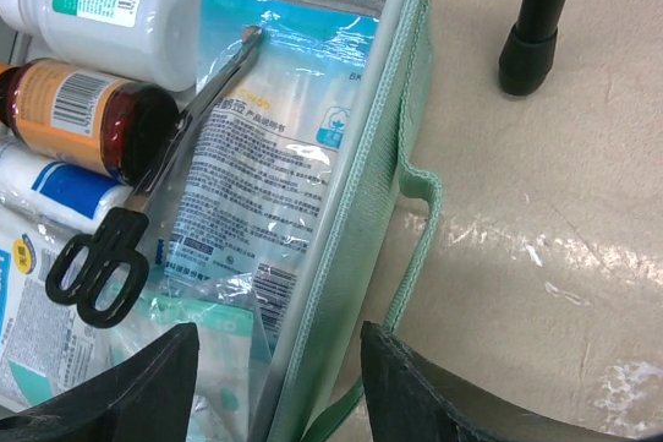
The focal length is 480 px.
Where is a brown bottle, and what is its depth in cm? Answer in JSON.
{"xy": [102, 123], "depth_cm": 19.4}
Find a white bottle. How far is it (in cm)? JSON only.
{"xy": [122, 25], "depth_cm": 18.9}
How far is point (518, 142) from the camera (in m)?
0.19
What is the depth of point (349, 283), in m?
0.17
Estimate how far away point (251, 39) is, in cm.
20.4
